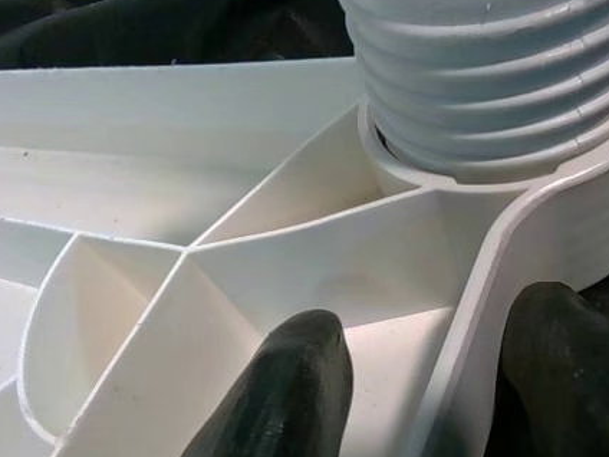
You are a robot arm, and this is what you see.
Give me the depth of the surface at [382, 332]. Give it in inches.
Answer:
Its depth is about 5.3 inches.
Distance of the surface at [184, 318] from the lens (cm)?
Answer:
It's about 13.4 centimetres away.
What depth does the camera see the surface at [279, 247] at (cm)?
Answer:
Approximately 12.7 centimetres.
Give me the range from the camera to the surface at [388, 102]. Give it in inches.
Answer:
About 4.1 inches.
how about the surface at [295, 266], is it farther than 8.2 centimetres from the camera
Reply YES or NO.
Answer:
YES
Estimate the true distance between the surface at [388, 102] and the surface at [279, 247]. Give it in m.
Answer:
Close to 0.041 metres.
